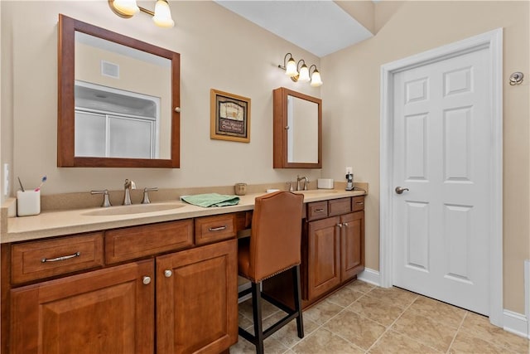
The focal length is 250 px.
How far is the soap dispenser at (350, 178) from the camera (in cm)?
263.9
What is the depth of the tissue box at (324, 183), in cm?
286.3
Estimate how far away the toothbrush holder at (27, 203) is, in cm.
118.3
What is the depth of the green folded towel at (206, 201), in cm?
160.5
